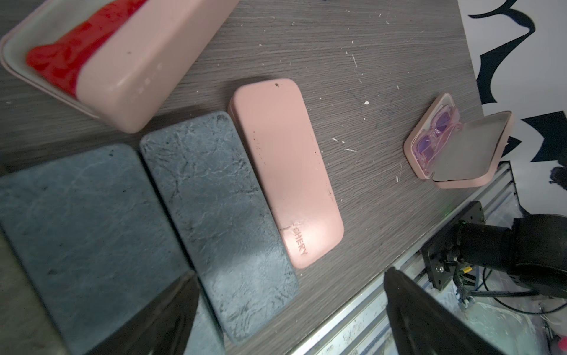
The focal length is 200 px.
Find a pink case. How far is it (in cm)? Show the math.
Pixel: (266, 110)
Edge pixels: (256, 83), (327, 251)
Apparent size = √((327 - 256)² + (251 - 83)²) = 182 px
Actual size ≈ 15.9 cm
Depth = focal length × actual size / apparent size = 200 × 15.9 / 182 = 17.5 cm
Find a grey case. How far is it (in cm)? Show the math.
Pixel: (199, 166)
Edge pixels: (180, 123), (270, 319)
Apparent size = √((270 - 180)² + (319 - 123)²) = 216 px
Actual size ≈ 15.5 cm
Depth = focal length × actual size / apparent size = 200 × 15.5 / 216 = 14.4 cm
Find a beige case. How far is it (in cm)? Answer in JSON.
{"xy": [130, 75], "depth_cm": 9.1}
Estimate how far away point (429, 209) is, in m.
0.331
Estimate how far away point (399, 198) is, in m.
0.297
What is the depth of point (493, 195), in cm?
43.8
